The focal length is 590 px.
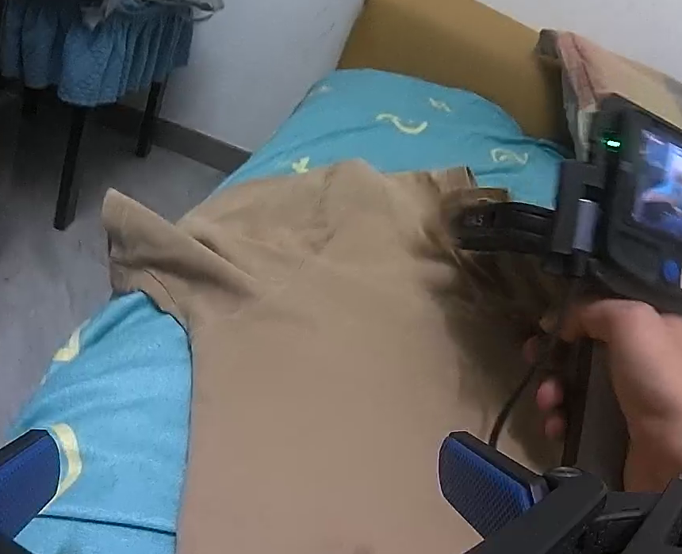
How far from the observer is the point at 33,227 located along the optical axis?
3.072 ft

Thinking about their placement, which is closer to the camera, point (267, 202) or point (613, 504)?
point (613, 504)

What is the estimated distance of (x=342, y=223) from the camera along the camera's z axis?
428 millimetres

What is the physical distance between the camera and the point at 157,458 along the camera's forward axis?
0.242 m

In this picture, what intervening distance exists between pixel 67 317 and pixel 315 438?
0.668 meters

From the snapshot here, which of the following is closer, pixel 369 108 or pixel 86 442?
pixel 86 442

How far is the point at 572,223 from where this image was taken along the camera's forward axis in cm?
25.3

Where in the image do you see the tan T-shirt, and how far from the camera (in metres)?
(310, 314), 0.343 metres

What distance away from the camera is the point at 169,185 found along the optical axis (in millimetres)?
1203

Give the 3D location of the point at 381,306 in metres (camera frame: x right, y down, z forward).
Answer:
(0.026, 0.019, 0.378)

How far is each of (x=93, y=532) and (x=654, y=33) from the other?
50.39 inches

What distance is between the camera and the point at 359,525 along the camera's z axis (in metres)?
0.242

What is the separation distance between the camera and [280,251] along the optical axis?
0.386 m

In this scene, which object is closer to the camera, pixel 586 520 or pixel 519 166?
pixel 586 520

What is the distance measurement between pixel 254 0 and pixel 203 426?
1098 millimetres

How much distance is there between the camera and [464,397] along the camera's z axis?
0.335 metres

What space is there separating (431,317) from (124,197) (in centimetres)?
21.6

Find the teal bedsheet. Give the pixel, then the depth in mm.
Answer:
[119,423], 255 mm

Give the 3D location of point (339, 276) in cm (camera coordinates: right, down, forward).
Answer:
(-0.1, 0.0, 38.5)
